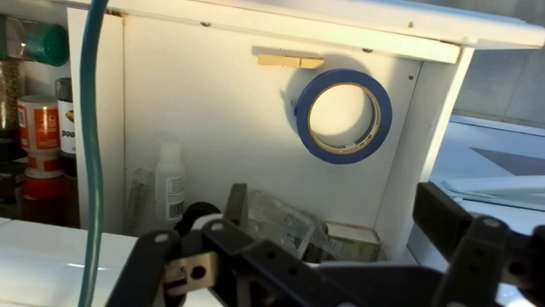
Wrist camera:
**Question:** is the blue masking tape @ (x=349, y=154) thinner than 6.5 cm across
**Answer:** Nope.

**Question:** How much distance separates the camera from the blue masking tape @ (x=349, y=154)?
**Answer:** 36.2 cm.

